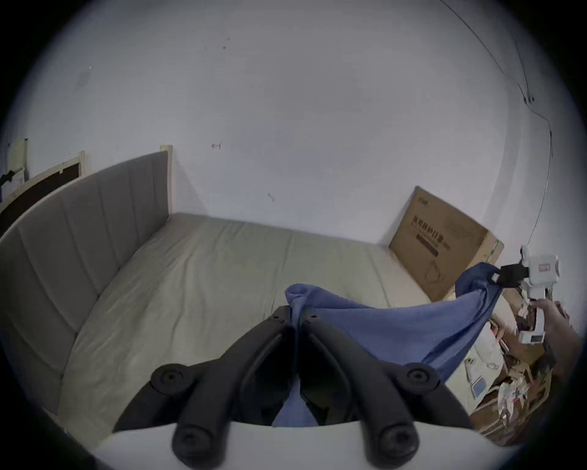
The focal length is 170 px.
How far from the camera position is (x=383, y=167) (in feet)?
2.93

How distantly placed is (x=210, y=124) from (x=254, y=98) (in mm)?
248

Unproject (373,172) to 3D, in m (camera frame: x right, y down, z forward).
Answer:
(0.461, -0.367, 0.903)

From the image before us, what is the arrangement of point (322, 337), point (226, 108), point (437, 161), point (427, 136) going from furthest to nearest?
point (437, 161), point (427, 136), point (226, 108), point (322, 337)

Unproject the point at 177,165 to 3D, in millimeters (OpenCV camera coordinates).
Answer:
(-630, -378, 757)

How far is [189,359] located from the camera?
304mm

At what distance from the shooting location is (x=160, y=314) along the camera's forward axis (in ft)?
1.22

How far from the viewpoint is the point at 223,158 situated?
0.78 m

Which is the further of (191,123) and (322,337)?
(191,123)

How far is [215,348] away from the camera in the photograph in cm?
35.5

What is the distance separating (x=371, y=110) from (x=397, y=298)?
3.191ft

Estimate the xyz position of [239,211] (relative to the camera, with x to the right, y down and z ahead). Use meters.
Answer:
(-0.307, -0.134, 0.942)

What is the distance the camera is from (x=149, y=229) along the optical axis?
628mm

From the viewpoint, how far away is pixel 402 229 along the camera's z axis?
3.573 feet

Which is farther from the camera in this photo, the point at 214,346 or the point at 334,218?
the point at 334,218

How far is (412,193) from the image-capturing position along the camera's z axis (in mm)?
993

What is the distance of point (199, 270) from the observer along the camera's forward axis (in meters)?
0.57

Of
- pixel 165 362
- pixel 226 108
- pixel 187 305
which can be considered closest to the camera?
pixel 165 362

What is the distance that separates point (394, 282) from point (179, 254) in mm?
1030

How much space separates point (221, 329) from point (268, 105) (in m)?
0.93

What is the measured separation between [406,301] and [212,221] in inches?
42.47

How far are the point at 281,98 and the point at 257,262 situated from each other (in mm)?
772

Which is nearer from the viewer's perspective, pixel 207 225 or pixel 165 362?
pixel 165 362
